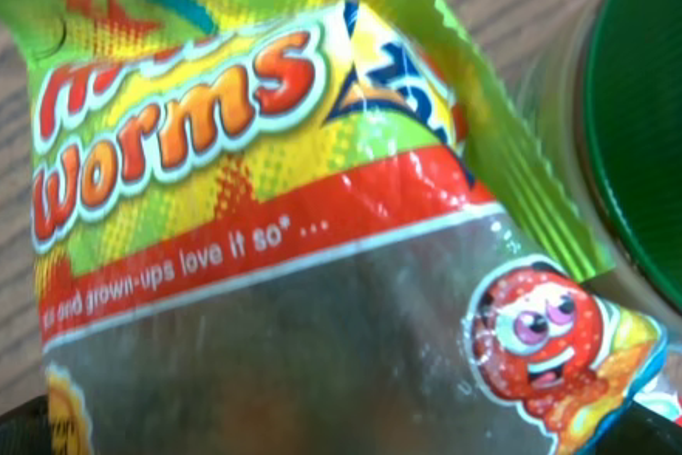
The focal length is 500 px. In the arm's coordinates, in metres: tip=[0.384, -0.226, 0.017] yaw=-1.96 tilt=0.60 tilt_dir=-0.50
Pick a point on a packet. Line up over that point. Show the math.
Packet: at (334, 361)
Spot straight below the gripper: (319, 426)
Gap right in the picture: about -0.001 m
Gap up in the picture: about 0.015 m
Picture right, in the arm's axes = (cos(yaw), sin(yaw)) = (cos(-1.96), sin(-1.96)) = (-0.379, -0.925)
Picture up, in the arm's axes = (-sin(yaw), cos(yaw)) = (0.925, -0.379)
Move = gap right * picture right + gap up * picture up = -0.001 * (-0.379, -0.925) + 0.015 * (0.925, -0.379) = (0.014, -0.005) m
Goal = tip + move = (0.384, -0.226) + (0.014, -0.005) = (0.398, -0.231) m
Length of the move = sqrt(0.014^2 + (-0.005)^2) = 0.015 m
Lined up before the move (within 0.02 m)? 0.015 < 0.02, so yes
